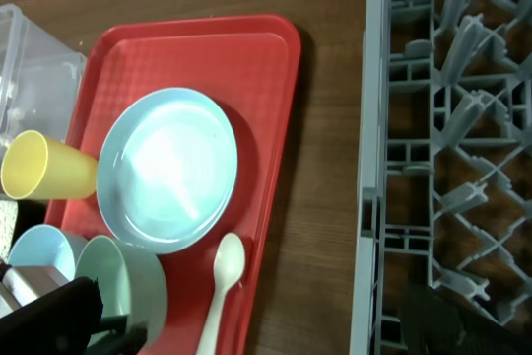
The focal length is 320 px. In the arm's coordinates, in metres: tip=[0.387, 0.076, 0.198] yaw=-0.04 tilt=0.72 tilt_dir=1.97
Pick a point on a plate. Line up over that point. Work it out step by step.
Plate: at (167, 158)
Where the gripper would land: (329, 261)
Gap right in the image ≈ -0.177 m
Gap up in the image ≈ 0.112 m
Image right, in the arm's axes = (cos(yaw), sin(yaw)) = (cos(-0.04), sin(-0.04)) = (0.999, -0.040)
Image up, in the arm's axes = (-sin(yaw), cos(yaw)) = (0.040, 0.999)
Move = gap right × image right + gap up × image up = -0.177 × (0.999, -0.040) + 0.112 × (0.040, 0.999) = (-0.172, 0.119) m
Goal = tip + move = (0.387, 0.076) + (-0.172, 0.119) = (0.215, 0.195) m
Distance to move = √((-0.172)² + 0.119²) = 0.209 m
Lined up before moving (within 0.02 m)? 0.209 ≥ 0.02, so no
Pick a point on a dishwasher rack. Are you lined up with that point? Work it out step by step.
Dishwasher rack: at (409, 72)
Where the gripper would land: (329, 261)
Gap right in the image ≈ 0.077 m
Gap up in the image ≈ 0.159 m
Image right, in the arm's axes = (cos(yaw), sin(yaw)) = (cos(-0.04), sin(-0.04)) = (0.999, -0.040)
Image up, in the arm's axes = (-sin(yaw), cos(yaw)) = (0.040, 0.999)
Move = gap right × image right + gap up × image up = 0.077 × (0.999, -0.040) + 0.159 × (0.040, 0.999) = (0.083, 0.156) m
Goal = tip + move = (0.387, 0.076) + (0.083, 0.156) = (0.470, 0.232) m
Distance to move = √(0.083² + 0.156²) = 0.177 m
Lined up (within 0.02 m)? 0.177 ≥ 0.02, so no
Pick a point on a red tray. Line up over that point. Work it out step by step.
Red tray: at (229, 57)
Where the gripper would land: (329, 261)
Gap right in the image ≈ -0.102 m
Gap up in the image ≈ 0.223 m
Image right, in the arm's axes = (cos(yaw), sin(yaw)) = (cos(-0.04), sin(-0.04)) = (0.999, -0.040)
Image up, in the arm's axes = (-sin(yaw), cos(yaw)) = (0.040, 0.999)
Move = gap right × image right + gap up × image up = -0.102 × (0.999, -0.040) + 0.223 × (0.040, 0.999) = (-0.093, 0.227) m
Goal = tip + move = (0.387, 0.076) + (-0.093, 0.227) = (0.294, 0.303) m
Distance to move = √((-0.093)² + 0.227²) = 0.245 m
Lined up before moving (within 0.02 m)? 0.245 ≥ 0.02, so no
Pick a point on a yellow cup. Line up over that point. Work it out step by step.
Yellow cup: at (47, 171)
Where the gripper would land: (329, 261)
Gap right in the image ≈ -0.271 m
Gap up in the image ≈ 0.087 m
Image right, in the arm's axes = (cos(yaw), sin(yaw)) = (cos(-0.04), sin(-0.04)) = (0.999, -0.040)
Image up, in the arm's axes = (-sin(yaw), cos(yaw)) = (0.040, 0.999)
Move = gap right × image right + gap up × image up = -0.271 × (0.999, -0.040) + 0.087 × (0.040, 0.999) = (-0.267, 0.098) m
Goal = tip + move = (0.387, 0.076) + (-0.267, 0.098) = (0.120, 0.174) m
Distance to move = √((-0.267)² + 0.098²) = 0.284 m
Lined up before moving (within 0.02 m)? 0.284 ≥ 0.02, so no
